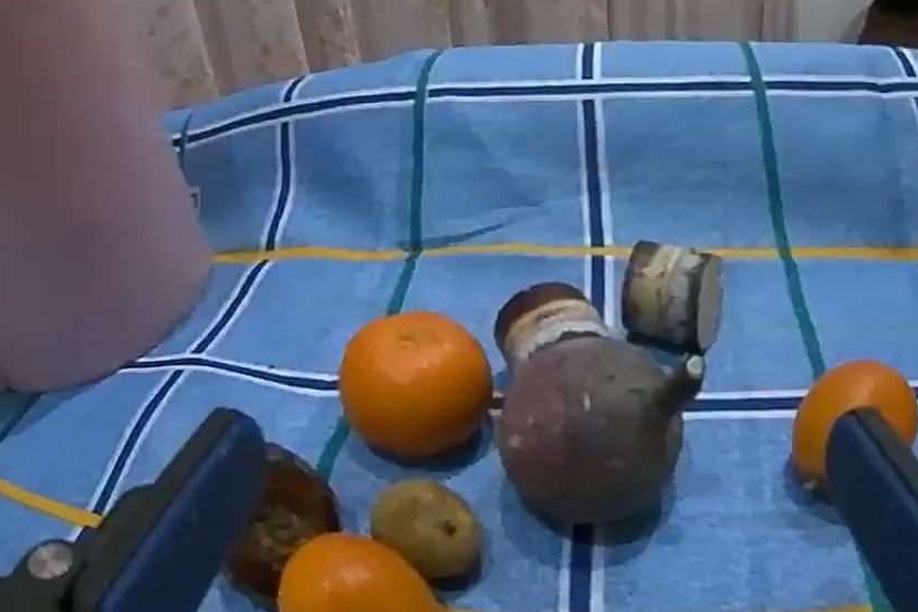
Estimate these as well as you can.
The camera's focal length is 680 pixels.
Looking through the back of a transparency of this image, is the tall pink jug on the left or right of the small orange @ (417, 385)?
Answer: Right
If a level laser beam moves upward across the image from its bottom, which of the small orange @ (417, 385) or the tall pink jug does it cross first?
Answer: The small orange
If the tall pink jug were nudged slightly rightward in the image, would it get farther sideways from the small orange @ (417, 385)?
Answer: No
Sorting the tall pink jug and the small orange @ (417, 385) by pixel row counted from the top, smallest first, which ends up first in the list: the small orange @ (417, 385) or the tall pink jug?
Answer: The tall pink jug
